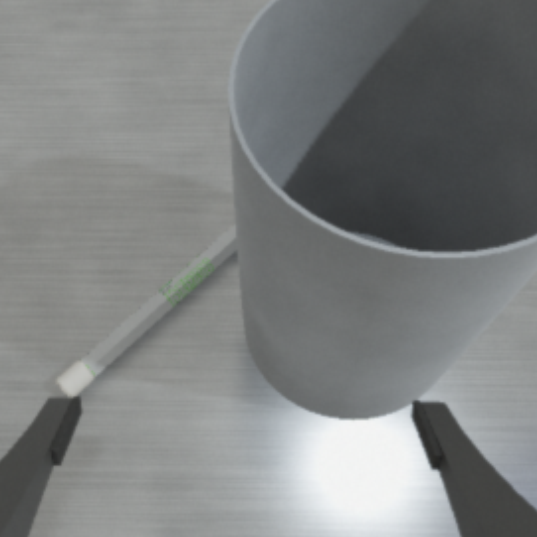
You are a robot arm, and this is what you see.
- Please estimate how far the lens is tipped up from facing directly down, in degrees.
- approximately 29°
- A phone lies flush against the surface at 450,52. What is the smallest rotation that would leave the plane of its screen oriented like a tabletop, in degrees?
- approximately 90°
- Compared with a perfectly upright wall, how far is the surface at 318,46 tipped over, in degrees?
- approximately 1°
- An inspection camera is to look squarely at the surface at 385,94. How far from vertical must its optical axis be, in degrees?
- approximately 89°
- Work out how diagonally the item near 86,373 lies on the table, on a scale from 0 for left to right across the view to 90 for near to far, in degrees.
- approximately 47°
